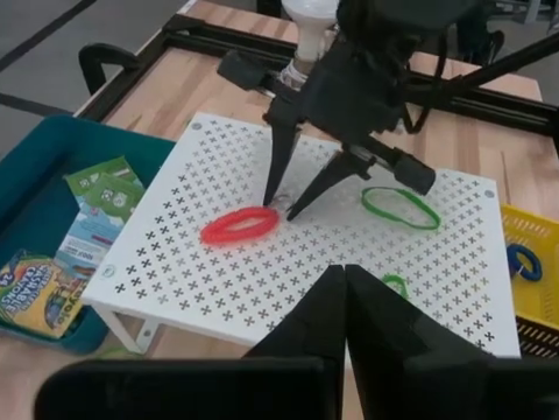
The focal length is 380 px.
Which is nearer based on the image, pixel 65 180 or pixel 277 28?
pixel 65 180

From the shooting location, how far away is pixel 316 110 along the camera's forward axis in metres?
0.263

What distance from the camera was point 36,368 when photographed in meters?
0.373

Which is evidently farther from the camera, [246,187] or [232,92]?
[232,92]

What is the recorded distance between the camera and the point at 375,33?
25.3cm

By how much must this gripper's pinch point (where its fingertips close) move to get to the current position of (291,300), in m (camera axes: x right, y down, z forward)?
(-0.010, 0.048, 0.174)

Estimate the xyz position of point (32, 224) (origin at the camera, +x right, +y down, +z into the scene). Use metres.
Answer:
(-0.293, 0.018, 0.471)

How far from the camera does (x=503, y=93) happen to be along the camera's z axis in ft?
2.220

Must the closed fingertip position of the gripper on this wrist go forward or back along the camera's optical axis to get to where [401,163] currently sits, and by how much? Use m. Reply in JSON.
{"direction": "forward", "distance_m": 0.169}

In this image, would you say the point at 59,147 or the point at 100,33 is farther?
the point at 100,33

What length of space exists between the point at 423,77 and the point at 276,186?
1.681 feet

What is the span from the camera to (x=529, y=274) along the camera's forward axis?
0.447 meters

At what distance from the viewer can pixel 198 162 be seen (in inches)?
14.32

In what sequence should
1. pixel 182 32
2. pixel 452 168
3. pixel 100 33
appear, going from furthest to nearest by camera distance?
pixel 100 33 → pixel 182 32 → pixel 452 168

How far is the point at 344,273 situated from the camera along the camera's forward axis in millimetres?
99

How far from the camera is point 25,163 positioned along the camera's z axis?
1.548ft

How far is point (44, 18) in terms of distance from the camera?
2415 millimetres

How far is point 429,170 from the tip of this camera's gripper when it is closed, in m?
0.200

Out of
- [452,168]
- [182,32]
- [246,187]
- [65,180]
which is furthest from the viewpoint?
[182,32]

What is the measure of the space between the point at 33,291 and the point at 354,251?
0.315 meters

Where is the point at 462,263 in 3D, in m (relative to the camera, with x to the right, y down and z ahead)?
(0.156, 0.045, 0.307)

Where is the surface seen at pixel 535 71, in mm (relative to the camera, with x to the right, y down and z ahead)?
(1607, -870, 2229)

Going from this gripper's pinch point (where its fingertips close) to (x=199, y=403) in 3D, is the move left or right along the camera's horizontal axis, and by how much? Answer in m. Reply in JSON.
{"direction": "left", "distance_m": 0.027}

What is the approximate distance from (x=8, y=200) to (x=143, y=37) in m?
2.198

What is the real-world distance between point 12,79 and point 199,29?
1.769 meters

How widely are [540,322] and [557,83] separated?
2.477 m

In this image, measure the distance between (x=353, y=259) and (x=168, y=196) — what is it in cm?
16.8
